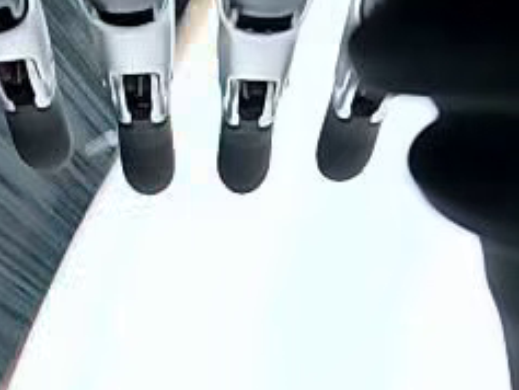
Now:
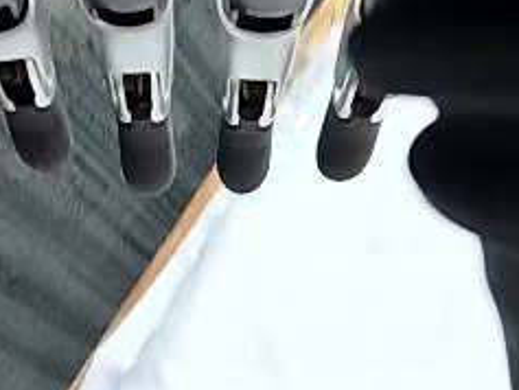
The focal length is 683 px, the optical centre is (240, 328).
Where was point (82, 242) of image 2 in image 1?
out of view
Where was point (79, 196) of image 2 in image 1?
out of view
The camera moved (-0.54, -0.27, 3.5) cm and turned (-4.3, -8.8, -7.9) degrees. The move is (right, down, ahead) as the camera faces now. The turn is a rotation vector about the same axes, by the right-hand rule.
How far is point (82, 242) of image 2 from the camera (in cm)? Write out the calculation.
In image 1: out of view, so can't triangulate
Depth by eye ≈ 75.2 cm
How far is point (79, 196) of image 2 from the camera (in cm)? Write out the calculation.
In image 1: out of view, so can't triangulate
Depth by eye ≈ 72.9 cm
